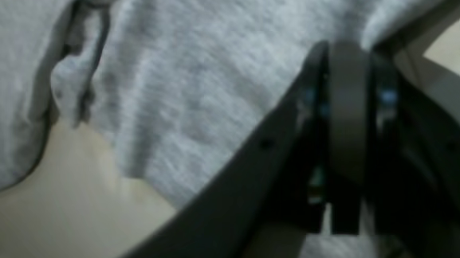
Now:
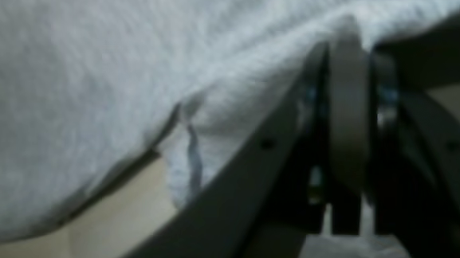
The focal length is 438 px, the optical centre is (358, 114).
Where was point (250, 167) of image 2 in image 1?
on the gripper
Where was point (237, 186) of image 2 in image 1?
on the gripper
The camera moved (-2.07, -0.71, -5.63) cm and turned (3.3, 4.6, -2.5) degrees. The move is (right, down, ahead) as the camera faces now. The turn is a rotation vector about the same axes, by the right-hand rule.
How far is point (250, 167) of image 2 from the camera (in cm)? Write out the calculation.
In image 1: it moves with the camera, so can't triangulate
Depth by eye ≈ 7.7 cm
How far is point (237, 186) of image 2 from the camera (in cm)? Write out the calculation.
In image 1: it moves with the camera, so can't triangulate
Depth by eye ≈ 7.3 cm
